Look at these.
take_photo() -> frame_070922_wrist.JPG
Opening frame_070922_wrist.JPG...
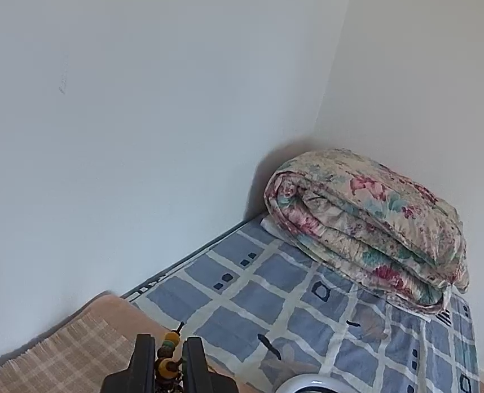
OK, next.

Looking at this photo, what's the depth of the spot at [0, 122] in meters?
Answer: 0.31 meters, roughly.
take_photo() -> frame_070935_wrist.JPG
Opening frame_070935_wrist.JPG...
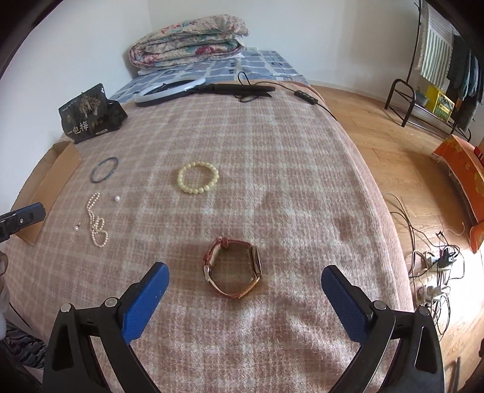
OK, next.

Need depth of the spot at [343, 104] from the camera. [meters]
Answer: It's about 1.12 meters away.
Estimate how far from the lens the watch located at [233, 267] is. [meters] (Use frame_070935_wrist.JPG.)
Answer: Close to 0.19 meters.
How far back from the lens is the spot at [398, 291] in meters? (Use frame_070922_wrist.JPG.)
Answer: That's 1.03 meters.
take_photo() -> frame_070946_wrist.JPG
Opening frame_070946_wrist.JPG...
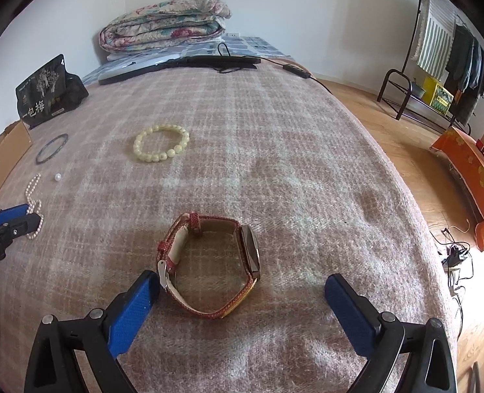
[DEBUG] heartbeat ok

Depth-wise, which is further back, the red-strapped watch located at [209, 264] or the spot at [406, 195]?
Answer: The spot at [406, 195], it's more distant.
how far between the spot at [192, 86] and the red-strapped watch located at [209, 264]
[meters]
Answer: ~0.30 meters
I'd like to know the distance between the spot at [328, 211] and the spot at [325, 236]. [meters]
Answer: Around 0.02 meters, point to point.
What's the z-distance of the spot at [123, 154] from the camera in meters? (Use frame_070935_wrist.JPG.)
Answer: That's 0.31 meters.
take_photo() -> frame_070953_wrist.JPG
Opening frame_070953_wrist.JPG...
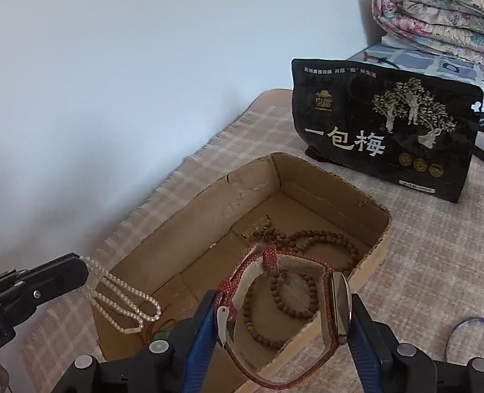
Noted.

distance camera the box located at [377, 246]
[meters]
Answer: Looks like 0.18 meters.
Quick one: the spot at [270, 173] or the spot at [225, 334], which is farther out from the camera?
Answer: The spot at [270, 173], it's more distant.
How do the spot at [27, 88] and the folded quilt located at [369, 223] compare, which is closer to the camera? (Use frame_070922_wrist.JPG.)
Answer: The nearer one is the spot at [27, 88].
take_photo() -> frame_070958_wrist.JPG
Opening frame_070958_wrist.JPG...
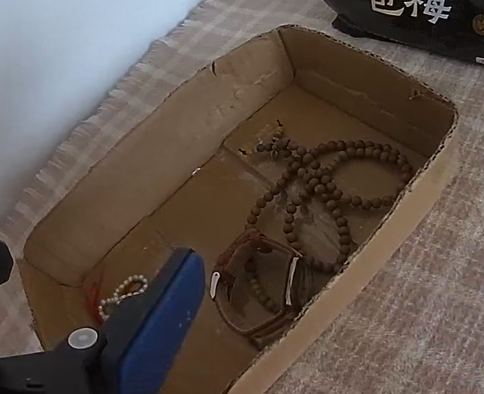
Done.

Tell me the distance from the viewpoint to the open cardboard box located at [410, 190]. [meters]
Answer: Somewhere near 0.19 meters.
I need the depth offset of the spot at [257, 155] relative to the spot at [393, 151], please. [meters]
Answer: The gap is 0.05 meters.
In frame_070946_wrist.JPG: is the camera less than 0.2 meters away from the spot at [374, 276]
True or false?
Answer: true
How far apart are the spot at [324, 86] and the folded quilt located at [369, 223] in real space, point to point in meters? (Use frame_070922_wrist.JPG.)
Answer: Best guess: 0.67 meters.
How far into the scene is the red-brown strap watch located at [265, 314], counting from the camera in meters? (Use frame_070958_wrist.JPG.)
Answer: Its depth is about 0.24 meters.
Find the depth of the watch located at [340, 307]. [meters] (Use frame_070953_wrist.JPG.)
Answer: I'd estimate 0.09 meters.
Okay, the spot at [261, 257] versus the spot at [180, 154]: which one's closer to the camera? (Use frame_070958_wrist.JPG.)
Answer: Looks like the spot at [261, 257].
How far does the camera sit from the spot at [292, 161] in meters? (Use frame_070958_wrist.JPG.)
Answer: That's 0.28 meters.
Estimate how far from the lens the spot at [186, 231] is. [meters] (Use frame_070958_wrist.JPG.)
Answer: Estimated at 0.30 meters.
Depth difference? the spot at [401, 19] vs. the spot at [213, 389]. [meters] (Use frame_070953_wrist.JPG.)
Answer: by 0.50 meters
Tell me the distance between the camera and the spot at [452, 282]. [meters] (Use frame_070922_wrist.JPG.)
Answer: Depth: 0.91 meters.
